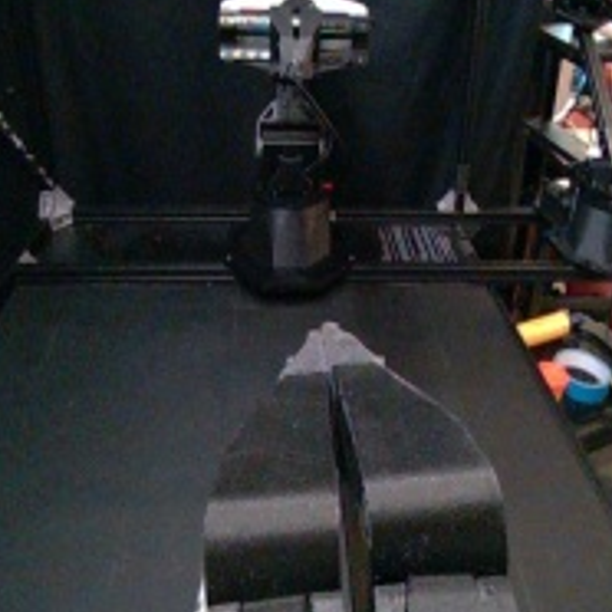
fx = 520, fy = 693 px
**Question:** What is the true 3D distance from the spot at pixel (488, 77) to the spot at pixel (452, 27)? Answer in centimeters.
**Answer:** 12.0

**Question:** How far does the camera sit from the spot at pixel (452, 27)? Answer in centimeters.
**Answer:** 85.8

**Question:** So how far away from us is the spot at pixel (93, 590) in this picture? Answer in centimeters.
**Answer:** 43.3

